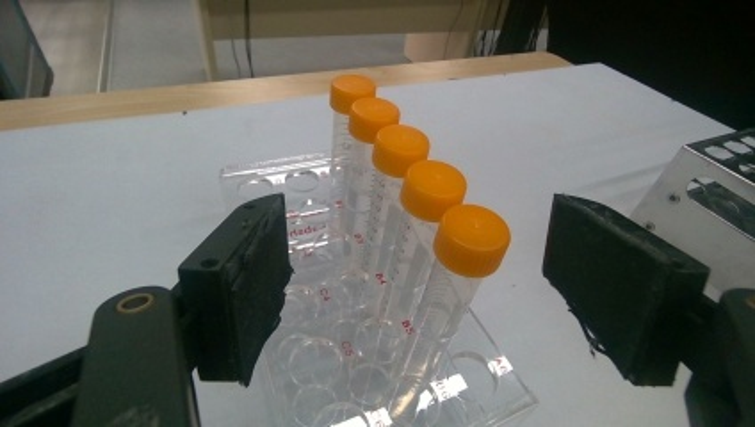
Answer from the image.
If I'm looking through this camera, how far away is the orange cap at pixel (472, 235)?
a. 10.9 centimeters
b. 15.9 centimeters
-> a. 10.9 centimeters
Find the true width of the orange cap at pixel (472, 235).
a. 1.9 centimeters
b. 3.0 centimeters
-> a. 1.9 centimeters
